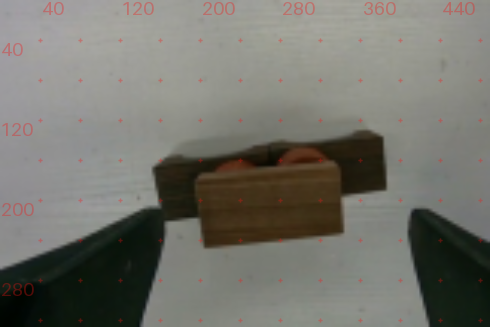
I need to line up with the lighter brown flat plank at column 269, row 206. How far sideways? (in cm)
left 0.7 cm
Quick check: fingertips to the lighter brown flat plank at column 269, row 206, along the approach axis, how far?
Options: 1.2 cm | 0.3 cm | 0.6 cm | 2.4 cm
2.4 cm
